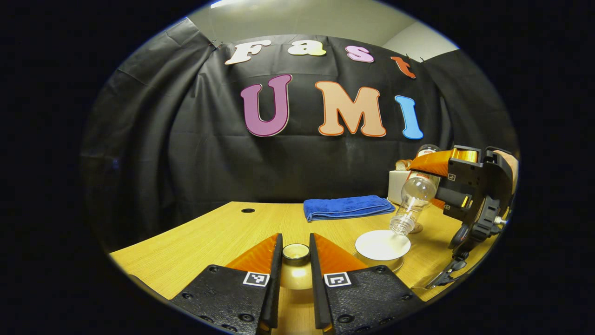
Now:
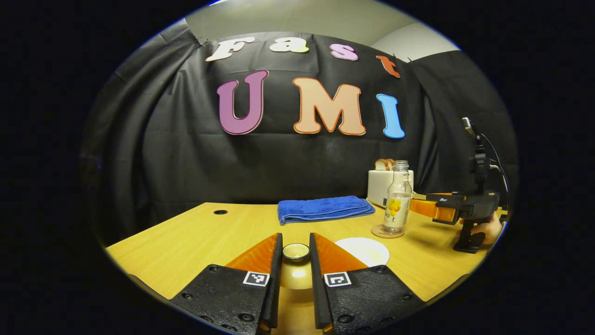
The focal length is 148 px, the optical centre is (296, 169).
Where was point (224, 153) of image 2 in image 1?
[250, 154]
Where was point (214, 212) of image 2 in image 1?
[242, 210]
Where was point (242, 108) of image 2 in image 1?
[268, 111]
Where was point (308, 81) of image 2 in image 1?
[330, 84]
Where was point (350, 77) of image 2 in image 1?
[369, 79]
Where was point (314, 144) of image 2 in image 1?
[338, 145]
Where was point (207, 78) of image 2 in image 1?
[228, 82]
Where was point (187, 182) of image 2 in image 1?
[213, 181]
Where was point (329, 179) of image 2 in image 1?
[352, 179]
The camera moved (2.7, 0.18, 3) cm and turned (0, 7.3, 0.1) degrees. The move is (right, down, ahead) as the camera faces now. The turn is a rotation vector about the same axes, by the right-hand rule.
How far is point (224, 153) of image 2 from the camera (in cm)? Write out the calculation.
In image 1: (250, 154)
Lens distortion: too large to triangulate
Depth ~ 60.5 cm
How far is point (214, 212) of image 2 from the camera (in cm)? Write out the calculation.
In image 1: (242, 210)
Lens distortion: too large to triangulate
Depth ~ 48.7 cm
